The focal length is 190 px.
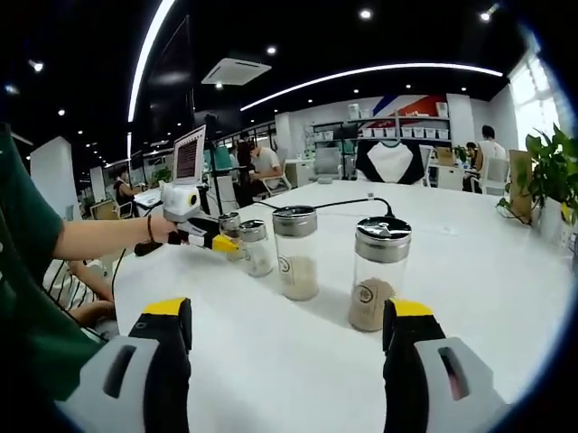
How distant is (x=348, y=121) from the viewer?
4570 mm

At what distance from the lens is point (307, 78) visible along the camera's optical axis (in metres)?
3.402

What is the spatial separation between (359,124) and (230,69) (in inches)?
144.68

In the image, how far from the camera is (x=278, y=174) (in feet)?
7.192

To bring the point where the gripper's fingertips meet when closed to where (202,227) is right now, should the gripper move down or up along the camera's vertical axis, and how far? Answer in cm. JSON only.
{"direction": "up", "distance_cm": 3.3}

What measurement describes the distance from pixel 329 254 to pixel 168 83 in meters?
3.664

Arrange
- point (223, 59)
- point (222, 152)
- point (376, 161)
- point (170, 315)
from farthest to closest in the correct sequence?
1. point (223, 59)
2. point (222, 152)
3. point (376, 161)
4. point (170, 315)

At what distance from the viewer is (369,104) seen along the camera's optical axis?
4.271 metres

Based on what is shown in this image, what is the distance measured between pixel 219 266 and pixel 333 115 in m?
5.725

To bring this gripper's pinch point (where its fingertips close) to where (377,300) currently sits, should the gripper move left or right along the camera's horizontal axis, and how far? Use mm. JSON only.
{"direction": "right", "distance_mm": 76}

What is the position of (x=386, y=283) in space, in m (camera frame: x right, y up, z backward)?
(0.091, -0.061, -0.148)

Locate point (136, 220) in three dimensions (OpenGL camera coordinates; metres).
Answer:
(-0.325, -0.008, -0.320)

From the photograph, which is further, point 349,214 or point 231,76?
point 231,76

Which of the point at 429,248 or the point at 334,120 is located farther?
the point at 334,120

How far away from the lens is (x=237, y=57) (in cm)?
195.8

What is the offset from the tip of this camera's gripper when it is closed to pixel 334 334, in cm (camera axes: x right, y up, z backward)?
(4.2, -7.6, -5.2)

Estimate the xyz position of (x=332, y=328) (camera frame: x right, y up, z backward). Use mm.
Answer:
(53, -129, -188)

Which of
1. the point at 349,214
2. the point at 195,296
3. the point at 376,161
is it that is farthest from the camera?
the point at 376,161

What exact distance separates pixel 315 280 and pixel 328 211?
37.2cm

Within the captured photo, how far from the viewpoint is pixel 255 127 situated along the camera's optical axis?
608.7 cm

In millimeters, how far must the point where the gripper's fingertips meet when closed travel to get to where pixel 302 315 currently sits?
112

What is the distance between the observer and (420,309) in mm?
81

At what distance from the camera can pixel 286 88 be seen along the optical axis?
3741 millimetres

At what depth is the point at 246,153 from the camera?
227.8cm

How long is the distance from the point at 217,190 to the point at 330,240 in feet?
5.472

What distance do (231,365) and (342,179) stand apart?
3.302 meters

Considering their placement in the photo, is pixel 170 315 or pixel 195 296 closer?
pixel 170 315
